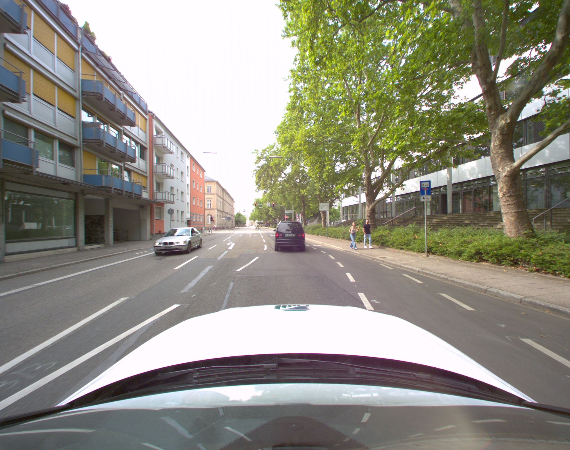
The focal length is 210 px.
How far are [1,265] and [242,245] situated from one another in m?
10.5

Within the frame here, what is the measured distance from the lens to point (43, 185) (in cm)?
1024

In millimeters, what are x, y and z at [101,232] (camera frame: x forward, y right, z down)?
(14867, -13044, 574)

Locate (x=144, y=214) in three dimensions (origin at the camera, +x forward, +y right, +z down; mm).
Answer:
(20081, -13628, -844)

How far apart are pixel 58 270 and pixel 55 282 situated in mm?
2589

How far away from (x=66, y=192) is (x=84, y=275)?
793cm

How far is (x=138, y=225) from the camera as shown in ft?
66.0

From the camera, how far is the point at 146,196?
20.1 metres

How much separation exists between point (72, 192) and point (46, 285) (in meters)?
9.02

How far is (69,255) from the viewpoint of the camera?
10832 mm

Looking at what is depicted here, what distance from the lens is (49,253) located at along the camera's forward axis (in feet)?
34.7

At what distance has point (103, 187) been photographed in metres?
12.8

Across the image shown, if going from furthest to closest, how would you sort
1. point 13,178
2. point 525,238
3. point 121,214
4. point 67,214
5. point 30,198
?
point 121,214
point 67,214
point 30,198
point 13,178
point 525,238

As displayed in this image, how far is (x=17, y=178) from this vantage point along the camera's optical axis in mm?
9108

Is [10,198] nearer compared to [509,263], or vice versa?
[509,263]

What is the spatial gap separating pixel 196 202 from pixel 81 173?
2507 cm

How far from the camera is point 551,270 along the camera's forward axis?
18.0ft

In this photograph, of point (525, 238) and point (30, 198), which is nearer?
point (525, 238)

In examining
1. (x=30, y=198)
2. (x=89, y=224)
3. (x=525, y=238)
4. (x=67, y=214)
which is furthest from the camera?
(x=89, y=224)

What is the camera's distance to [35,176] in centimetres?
901

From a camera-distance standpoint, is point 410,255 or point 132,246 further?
point 132,246

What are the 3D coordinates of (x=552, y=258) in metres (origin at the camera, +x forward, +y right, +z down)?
(5.47, 6.74, 0.88)

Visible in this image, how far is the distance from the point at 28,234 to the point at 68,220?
200 centimetres
